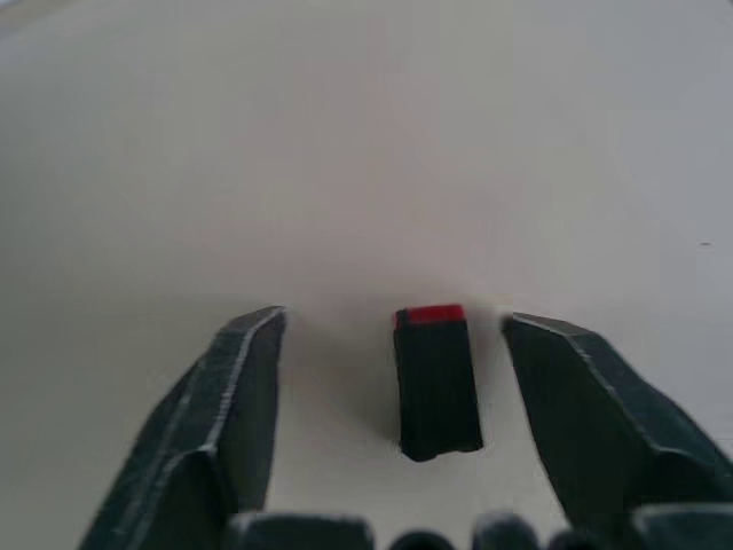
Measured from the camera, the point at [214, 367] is 0.070 m away.
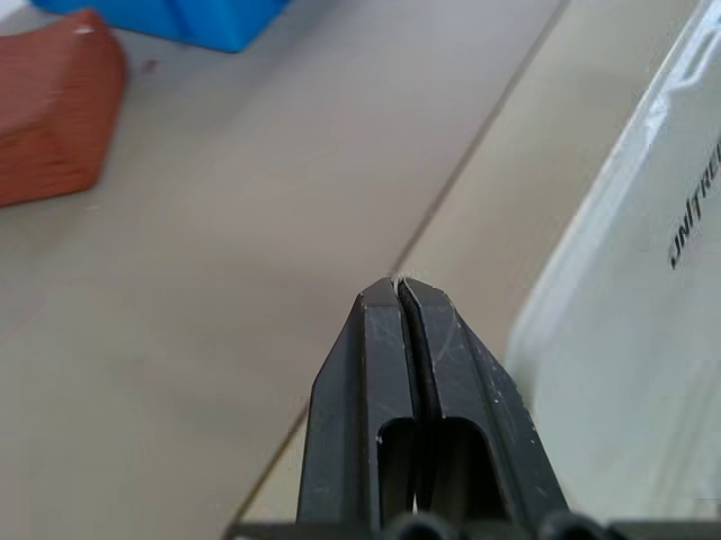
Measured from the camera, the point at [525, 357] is 0.072 m away.
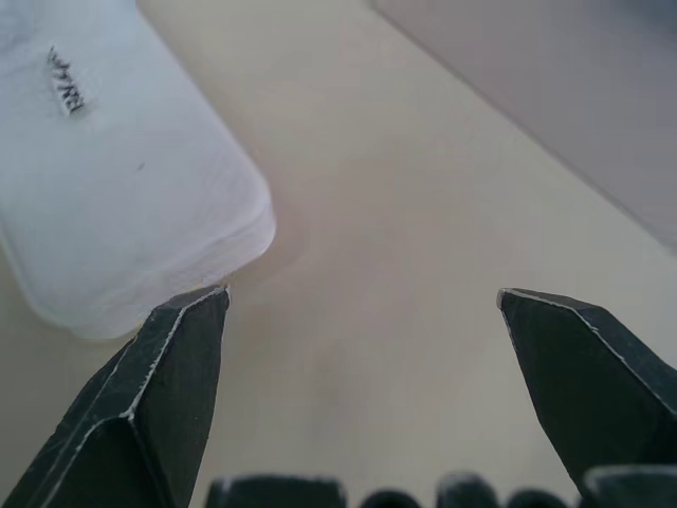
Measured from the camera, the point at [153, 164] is 0.155 m away.
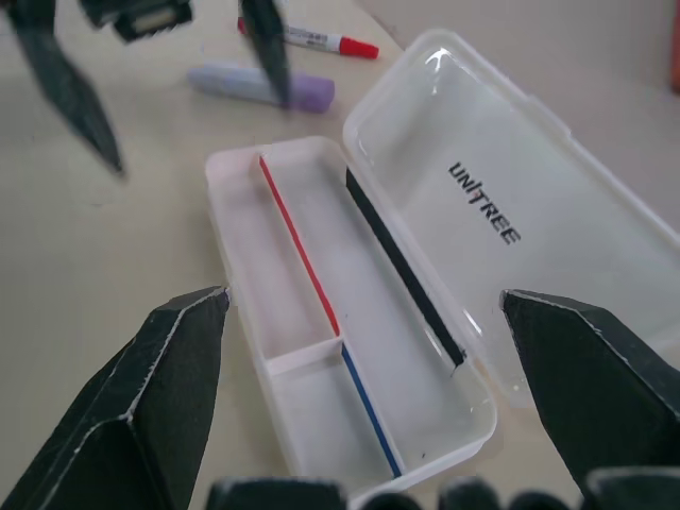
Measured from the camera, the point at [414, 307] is 0.216 m away.
